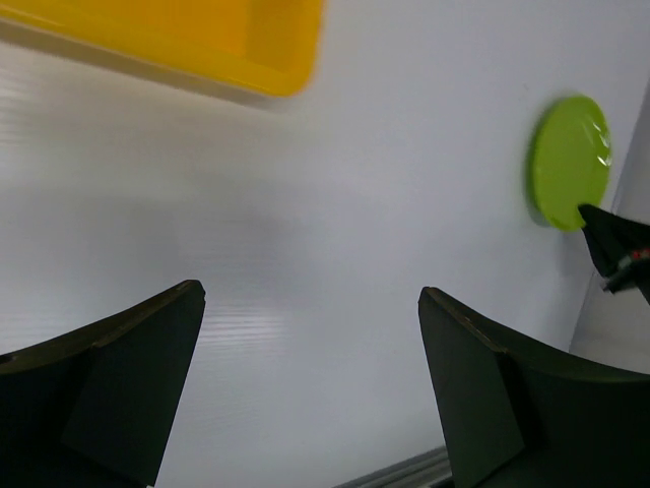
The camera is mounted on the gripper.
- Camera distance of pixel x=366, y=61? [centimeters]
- Approx. 28.4 cm.
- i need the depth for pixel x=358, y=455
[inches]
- Approx. 15.2 in.
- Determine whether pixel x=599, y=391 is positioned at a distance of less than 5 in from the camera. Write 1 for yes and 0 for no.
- 1
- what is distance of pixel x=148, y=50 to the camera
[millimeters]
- Approx. 154 mm.
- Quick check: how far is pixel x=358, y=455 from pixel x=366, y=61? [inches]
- Approx. 13.8 in.
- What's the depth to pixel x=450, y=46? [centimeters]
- Approx. 32.7 cm.
